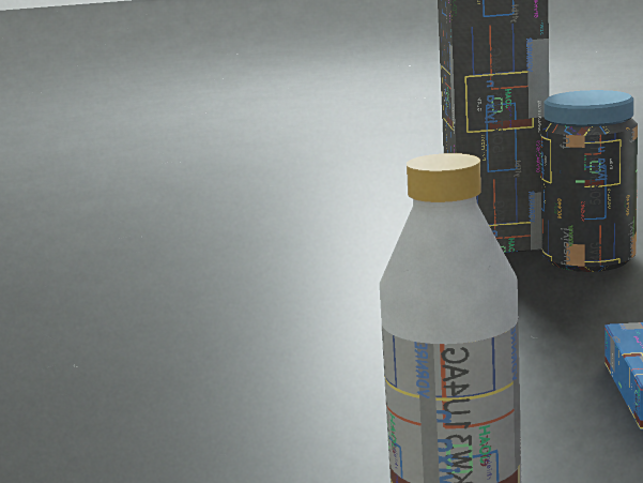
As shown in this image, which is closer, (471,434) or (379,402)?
(471,434)

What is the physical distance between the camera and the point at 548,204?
2.828 feet

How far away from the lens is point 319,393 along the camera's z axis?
2.255 ft

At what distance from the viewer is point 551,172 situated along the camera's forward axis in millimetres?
851

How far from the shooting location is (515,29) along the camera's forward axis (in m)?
0.869

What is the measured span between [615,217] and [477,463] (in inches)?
15.51

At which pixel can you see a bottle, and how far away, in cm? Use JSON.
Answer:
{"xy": [452, 372], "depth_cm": 48.2}

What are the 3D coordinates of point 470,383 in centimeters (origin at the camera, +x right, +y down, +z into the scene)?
(6.1, 5.8, 48.4)

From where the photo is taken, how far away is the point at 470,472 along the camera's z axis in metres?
0.495

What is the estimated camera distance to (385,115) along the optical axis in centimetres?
148.9

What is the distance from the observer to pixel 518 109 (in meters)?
0.886

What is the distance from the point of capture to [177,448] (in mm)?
632

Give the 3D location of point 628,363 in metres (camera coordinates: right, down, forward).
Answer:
(0.164, 0.065, 0.636)

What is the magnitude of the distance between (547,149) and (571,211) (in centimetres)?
4.8

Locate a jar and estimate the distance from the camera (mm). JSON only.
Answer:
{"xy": [588, 180], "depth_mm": 835}

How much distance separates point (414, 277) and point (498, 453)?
0.277 ft

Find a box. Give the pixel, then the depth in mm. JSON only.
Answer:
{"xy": [498, 86], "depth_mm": 880}
